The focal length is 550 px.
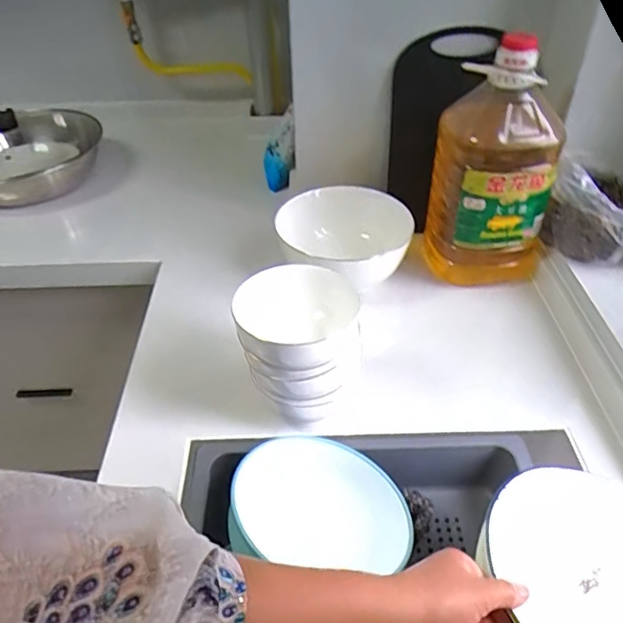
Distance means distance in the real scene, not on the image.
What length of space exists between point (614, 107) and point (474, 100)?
20.2cm

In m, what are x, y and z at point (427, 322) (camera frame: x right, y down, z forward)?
(0.182, 0.017, 0.862)

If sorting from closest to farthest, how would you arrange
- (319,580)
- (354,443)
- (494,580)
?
(319,580) → (494,580) → (354,443)

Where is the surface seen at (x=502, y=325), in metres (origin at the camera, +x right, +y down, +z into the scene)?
(0.310, 0.022, 0.890)

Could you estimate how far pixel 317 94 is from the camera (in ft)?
3.057

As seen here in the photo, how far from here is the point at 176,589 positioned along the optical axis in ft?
0.991

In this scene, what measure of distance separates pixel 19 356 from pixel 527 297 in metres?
1.007

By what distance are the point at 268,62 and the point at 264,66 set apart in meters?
0.016

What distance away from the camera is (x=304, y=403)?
61.5 centimetres

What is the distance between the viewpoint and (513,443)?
643 millimetres

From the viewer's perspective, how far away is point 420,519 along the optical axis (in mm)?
635

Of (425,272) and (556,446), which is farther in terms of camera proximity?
(425,272)

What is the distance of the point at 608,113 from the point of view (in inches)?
29.68

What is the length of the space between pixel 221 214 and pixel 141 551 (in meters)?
0.908

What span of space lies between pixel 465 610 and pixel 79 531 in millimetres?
265

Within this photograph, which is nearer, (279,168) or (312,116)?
(312,116)

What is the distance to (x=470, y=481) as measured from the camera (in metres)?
0.681

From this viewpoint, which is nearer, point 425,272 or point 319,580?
point 319,580

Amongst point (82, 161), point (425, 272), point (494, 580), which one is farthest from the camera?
point (82, 161)

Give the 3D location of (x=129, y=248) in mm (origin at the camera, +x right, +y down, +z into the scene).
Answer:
(-401, -138, 1210)

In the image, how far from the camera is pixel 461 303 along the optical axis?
87.1cm

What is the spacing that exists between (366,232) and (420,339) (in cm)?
19.5

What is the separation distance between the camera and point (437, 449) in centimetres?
65.6
